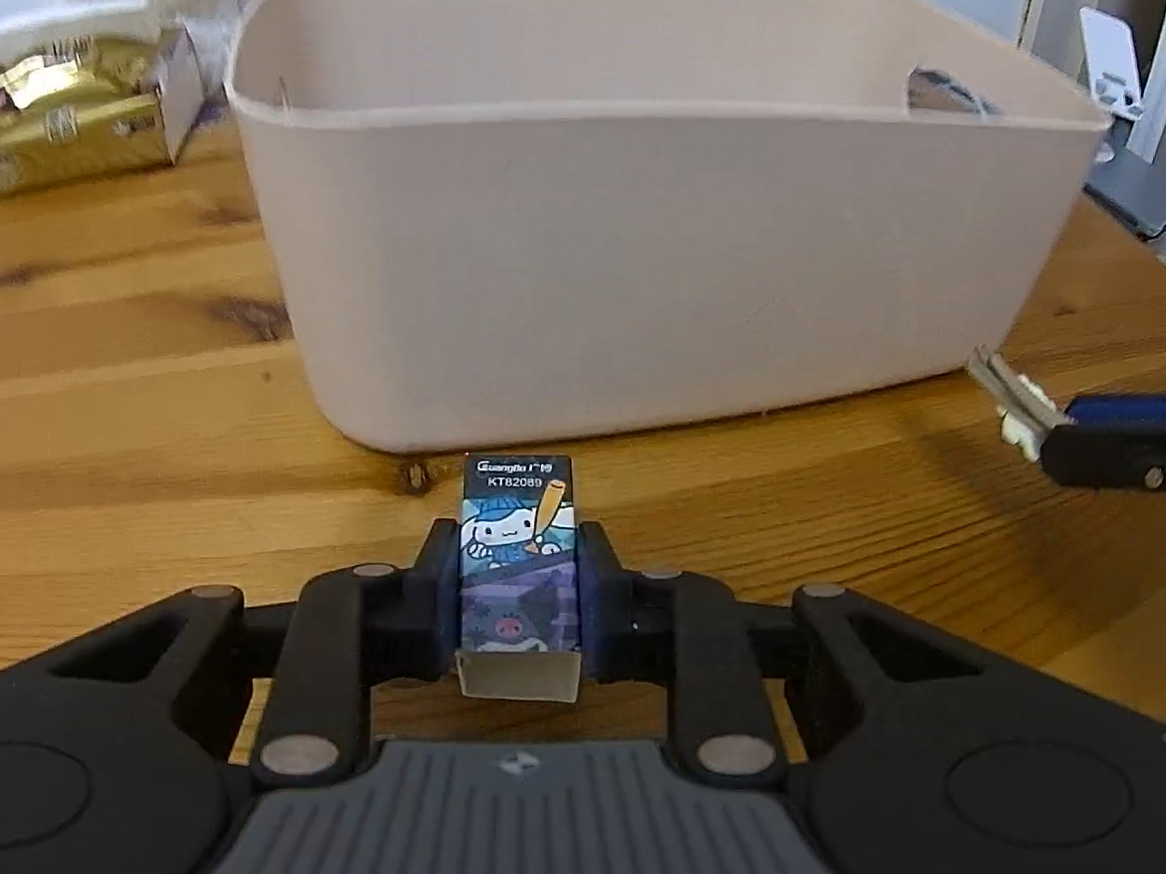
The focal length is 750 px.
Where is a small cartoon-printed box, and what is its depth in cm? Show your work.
Pixel: (515, 507)
Endpoints: (520, 455), (520, 700)
Span in the image = 700 − 455 = 245 px
True span ≈ 4.8 cm
Depth = focal length × true span / span in the image = 750 × 4.8 / 245 = 14.7 cm
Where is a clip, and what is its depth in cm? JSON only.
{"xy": [1007, 397], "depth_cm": 18.2}
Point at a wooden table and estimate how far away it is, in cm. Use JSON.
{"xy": [70, 458], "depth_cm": 23.0}
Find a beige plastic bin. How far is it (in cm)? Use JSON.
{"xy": [658, 267], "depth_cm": 18.2}
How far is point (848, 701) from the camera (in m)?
0.069
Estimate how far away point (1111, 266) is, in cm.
34.8
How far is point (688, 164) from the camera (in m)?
0.161
